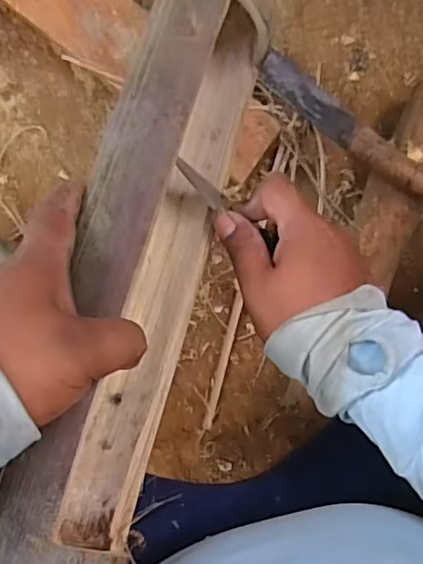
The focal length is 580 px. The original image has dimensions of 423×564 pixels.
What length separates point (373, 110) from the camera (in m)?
0.729

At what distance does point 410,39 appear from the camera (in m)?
0.730

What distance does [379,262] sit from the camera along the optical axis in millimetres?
650

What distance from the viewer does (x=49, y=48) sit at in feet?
2.474

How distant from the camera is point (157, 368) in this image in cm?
35.9

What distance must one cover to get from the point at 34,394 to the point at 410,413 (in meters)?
0.190

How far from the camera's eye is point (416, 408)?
0.978ft

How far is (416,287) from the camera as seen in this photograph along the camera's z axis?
719 mm

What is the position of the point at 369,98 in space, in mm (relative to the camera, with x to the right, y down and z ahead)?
(195, -216, 731)

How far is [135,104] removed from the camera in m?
0.365

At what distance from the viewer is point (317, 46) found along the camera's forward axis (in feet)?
2.399

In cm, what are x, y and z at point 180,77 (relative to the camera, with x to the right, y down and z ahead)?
(-1.5, -11.5, 36.7)

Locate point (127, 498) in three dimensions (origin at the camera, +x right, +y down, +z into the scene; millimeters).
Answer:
(-48, 124, 321)
